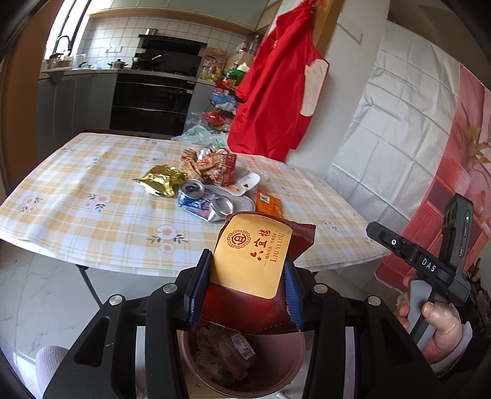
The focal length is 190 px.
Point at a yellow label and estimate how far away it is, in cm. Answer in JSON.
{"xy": [249, 255], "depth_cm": 11.1}
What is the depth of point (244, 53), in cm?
138.9
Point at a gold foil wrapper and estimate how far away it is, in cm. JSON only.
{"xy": [161, 178], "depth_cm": 42.0}
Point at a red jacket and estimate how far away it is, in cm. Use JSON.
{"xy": [272, 122], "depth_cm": 75.9}
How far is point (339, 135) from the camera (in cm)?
89.3
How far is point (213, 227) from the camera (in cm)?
37.8
